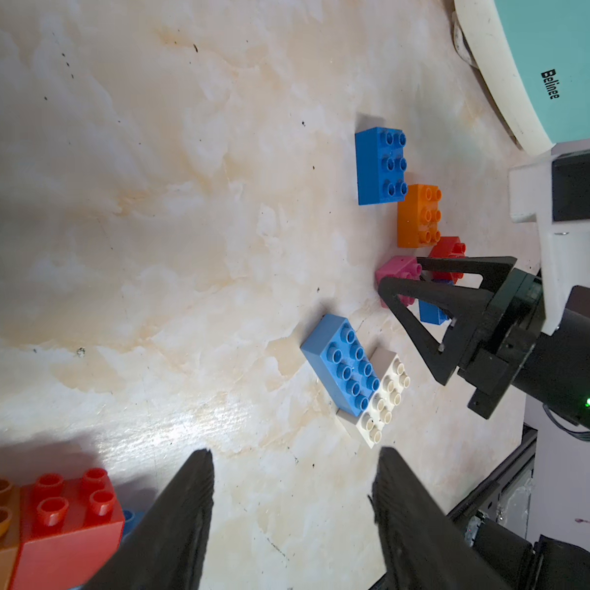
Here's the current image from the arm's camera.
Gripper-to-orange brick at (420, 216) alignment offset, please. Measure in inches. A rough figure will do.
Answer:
Right by 4 inches and up by 1 inch.
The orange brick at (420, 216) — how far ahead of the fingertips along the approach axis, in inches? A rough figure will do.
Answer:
Approximately 8 inches.
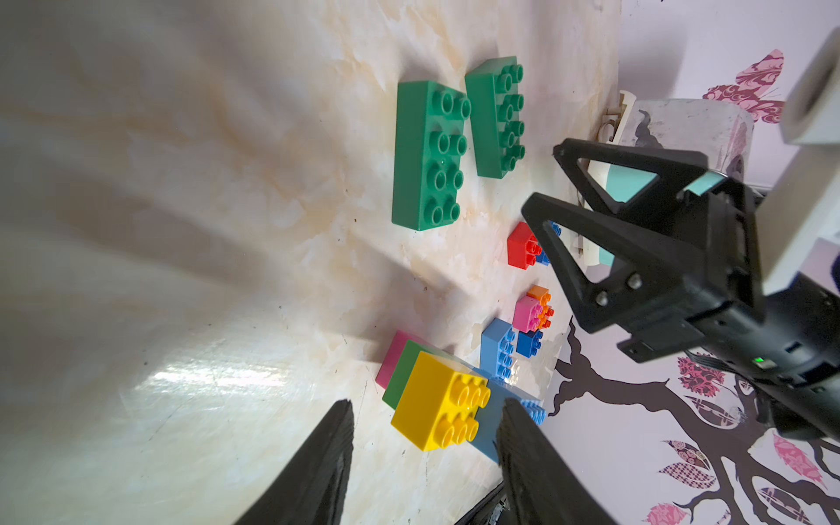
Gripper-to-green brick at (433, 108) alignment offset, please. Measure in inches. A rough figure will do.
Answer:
Right by 0 inches and up by 3 inches.
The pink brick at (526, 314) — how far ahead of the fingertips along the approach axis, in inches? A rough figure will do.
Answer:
Approximately 8 inches.
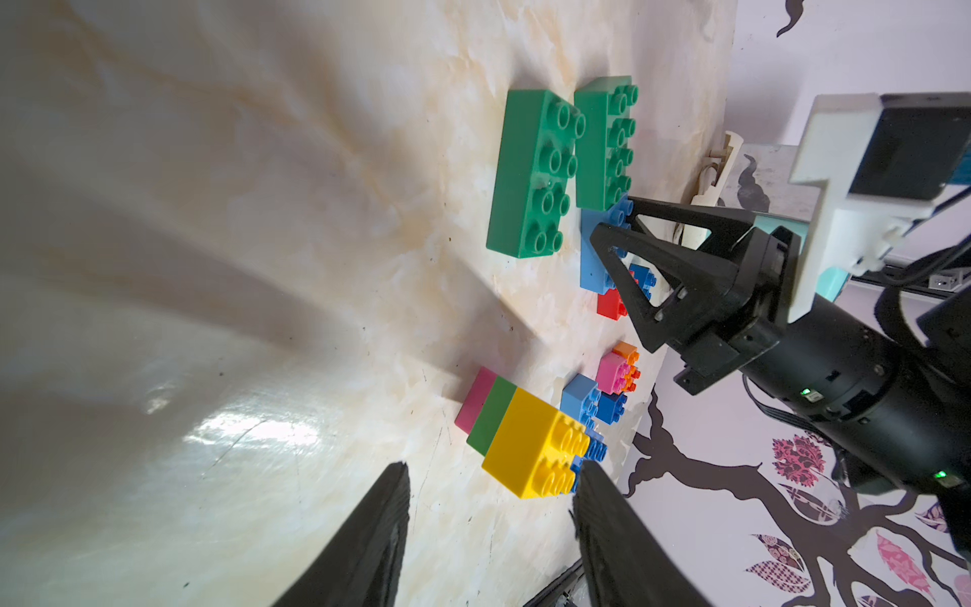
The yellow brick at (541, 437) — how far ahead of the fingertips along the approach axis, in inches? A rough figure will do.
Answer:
Approximately 1 inch.
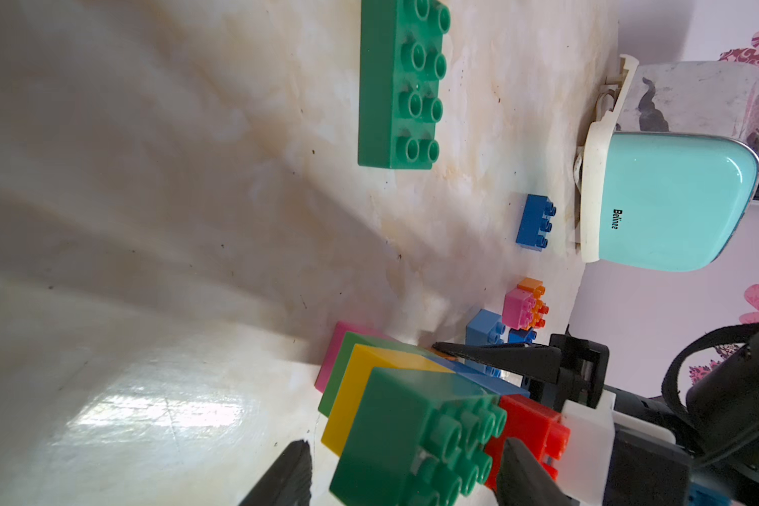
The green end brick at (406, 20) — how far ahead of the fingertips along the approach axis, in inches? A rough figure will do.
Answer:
Approximately 3 inches.
